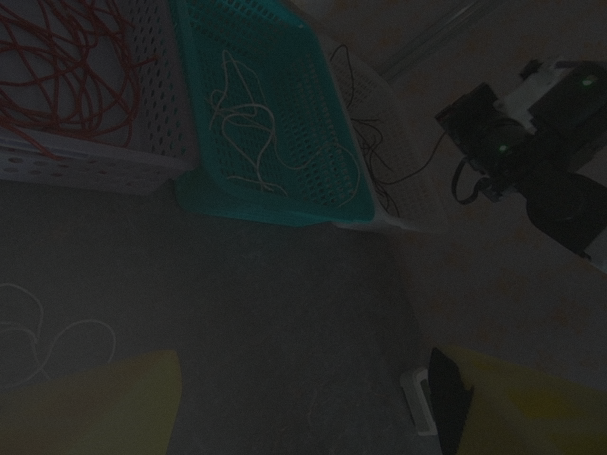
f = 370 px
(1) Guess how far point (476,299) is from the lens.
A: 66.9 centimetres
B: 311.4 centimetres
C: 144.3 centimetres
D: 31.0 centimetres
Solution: A
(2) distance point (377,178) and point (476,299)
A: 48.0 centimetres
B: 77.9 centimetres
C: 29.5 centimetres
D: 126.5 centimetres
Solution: C
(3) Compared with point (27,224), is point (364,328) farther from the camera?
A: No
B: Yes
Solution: B
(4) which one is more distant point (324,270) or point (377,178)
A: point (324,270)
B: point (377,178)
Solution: B
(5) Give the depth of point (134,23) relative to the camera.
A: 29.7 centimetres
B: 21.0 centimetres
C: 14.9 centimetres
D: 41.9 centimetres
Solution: D
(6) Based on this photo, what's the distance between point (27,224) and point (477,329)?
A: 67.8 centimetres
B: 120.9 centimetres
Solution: A
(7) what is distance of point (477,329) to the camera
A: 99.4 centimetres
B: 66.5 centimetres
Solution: B
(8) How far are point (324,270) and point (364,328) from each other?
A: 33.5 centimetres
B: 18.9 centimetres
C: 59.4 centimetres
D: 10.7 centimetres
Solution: D
